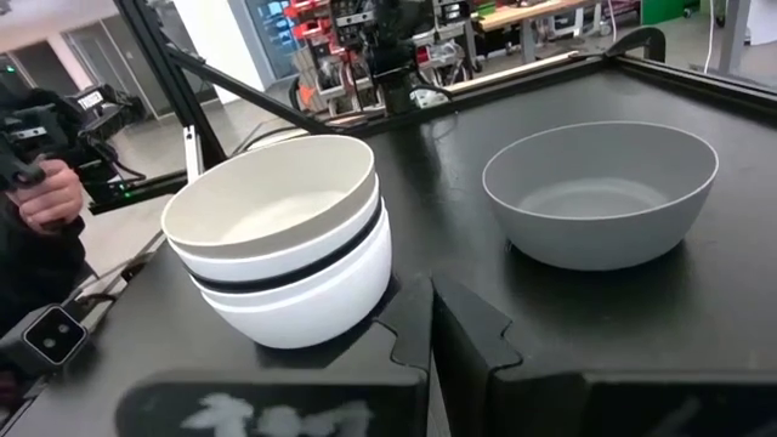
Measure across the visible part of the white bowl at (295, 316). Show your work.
True size: about 12.4 cm
Edge pixels: (231, 325), (390, 261)
Size in pixels = sqrt((390 - 231)^2 + (325 - 261)^2) = 171 px
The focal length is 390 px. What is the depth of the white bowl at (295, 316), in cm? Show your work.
Depth = focal length * true size / size in pixels = 390 * 12.4 / 171 = 28.3 cm
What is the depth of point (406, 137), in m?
0.62
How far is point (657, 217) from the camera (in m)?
0.23
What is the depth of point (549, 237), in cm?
26.4
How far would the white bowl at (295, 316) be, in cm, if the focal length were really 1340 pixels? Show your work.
Depth = focal length * true size / size in pixels = 1340 * 12.4 / 171 = 97.2 cm
